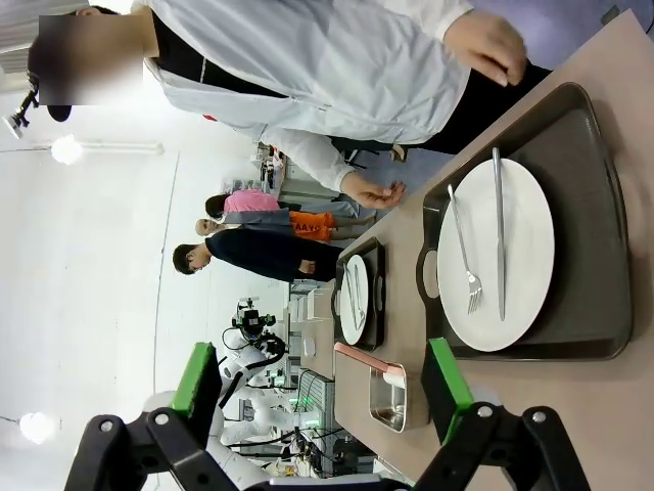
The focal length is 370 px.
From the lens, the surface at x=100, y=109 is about 4175 mm away.
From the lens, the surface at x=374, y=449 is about 818 mm away.
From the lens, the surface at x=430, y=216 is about 643 mm away.
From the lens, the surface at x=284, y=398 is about 2839 mm away.
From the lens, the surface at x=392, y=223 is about 869 mm away.
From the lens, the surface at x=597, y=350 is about 289 mm away.
